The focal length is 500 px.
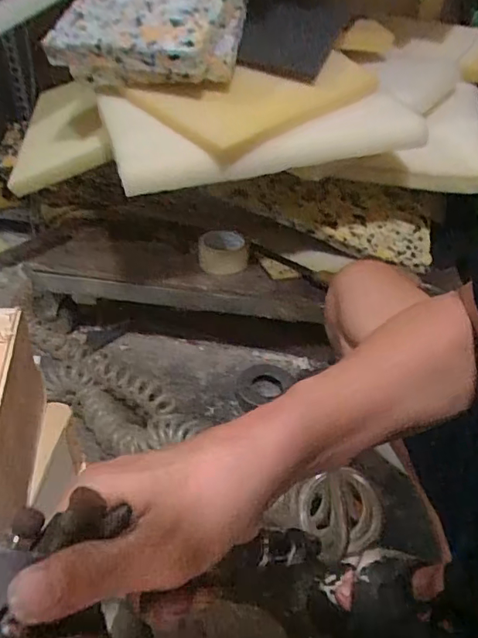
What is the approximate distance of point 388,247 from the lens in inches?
38.44

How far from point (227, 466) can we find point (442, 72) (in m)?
1.111

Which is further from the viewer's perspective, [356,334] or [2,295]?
[2,295]

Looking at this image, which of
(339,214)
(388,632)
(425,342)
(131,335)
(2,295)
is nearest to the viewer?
(425,342)

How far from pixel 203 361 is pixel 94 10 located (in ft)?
2.060

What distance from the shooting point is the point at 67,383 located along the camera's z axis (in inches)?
36.39

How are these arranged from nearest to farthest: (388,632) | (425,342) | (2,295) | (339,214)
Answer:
(425,342), (388,632), (339,214), (2,295)

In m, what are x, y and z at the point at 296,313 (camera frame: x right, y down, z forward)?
(0.105, -0.011, 0.922)

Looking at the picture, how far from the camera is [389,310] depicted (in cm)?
69.4

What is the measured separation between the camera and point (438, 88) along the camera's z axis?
101.0 centimetres

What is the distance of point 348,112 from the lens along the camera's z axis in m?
0.804

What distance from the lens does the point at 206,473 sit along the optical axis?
0.221 meters

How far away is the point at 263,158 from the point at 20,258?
0.504 meters

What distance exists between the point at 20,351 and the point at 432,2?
1099 mm

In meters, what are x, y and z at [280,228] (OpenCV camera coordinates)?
(0.077, -0.168, 0.940)

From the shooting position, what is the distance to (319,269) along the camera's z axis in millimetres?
947

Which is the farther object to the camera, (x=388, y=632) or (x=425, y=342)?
(x=388, y=632)

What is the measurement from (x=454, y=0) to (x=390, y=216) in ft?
1.824

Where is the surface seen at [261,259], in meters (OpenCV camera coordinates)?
(0.043, -0.115, 0.979)

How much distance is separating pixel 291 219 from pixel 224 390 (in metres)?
0.347

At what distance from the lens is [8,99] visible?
3.412ft

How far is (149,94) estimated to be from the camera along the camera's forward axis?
0.744 m

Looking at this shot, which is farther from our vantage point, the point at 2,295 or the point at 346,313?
the point at 2,295
